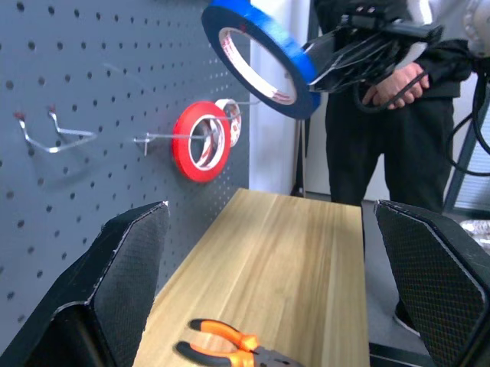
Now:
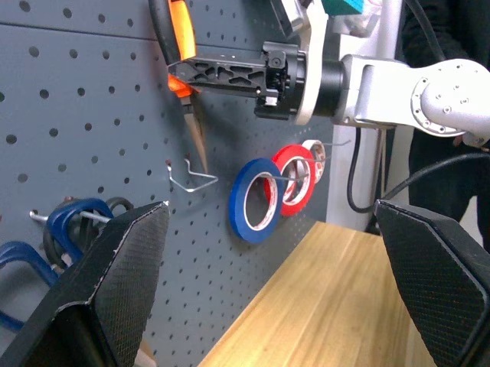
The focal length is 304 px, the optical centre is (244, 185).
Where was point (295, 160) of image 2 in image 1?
[208, 121]
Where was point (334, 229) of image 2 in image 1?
[256, 195]
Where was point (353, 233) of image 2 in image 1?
[275, 197]
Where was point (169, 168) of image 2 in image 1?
[22, 124]
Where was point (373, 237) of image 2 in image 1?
[294, 199]
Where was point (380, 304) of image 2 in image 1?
[302, 263]
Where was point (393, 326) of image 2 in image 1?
[314, 282]
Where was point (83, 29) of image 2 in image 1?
out of view
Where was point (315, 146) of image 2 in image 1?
[228, 106]
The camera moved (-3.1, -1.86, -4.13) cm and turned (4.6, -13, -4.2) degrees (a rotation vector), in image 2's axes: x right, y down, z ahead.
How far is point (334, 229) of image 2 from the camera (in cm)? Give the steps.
In image 1: (256, 195)
Lens distortion: small
Corrected for the turn = (256, 195) rotated by (-4.6, 13, 4.2) degrees = (325, 224)
Disparity in x = 325 - 334 = -9 px, too small to triangulate
Estimated depth: about 70.1 cm
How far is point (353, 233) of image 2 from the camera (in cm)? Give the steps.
In image 1: (275, 197)
Lens distortion: small
Corrected for the turn = (275, 197) rotated by (-4.6, 13, 4.2) degrees = (346, 228)
Disparity in x = 346 - 353 = -7 px, too small to triangulate
Estimated depth: about 68.7 cm
